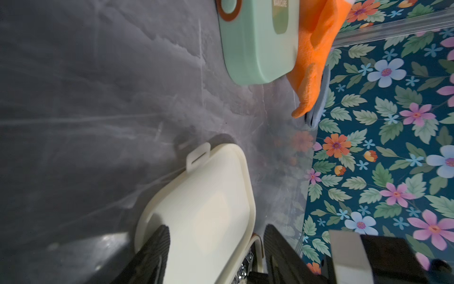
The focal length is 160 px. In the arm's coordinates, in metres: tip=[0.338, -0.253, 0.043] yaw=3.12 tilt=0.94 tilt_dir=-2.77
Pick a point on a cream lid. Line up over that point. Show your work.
Cream lid: at (204, 197)
Going straight down, the gripper lands at: (188, 214)
Gap right in the picture ≈ 0.016 m
Gap up in the picture ≈ 0.006 m
Picture right, in the arm's axes = (cos(yaw), sin(yaw)) = (cos(3.12), sin(3.12)) = (-1.000, 0.022)
Picture up, in the arm's axes = (-sin(yaw), cos(yaw)) = (-0.022, -1.000)
Move = gap right × picture right + gap up × picture up = 0.016 × (-1.000, 0.022) + 0.006 × (-0.022, -1.000) = (-0.016, -0.006) m
Goal = tip + move = (0.338, -0.253) + (-0.016, -0.006) = (0.322, -0.259) m
Length of the move = √((-0.016)² + (-0.006)²) = 0.017 m
Already lined up (within 0.02 m)? 0.017 < 0.02, so yes
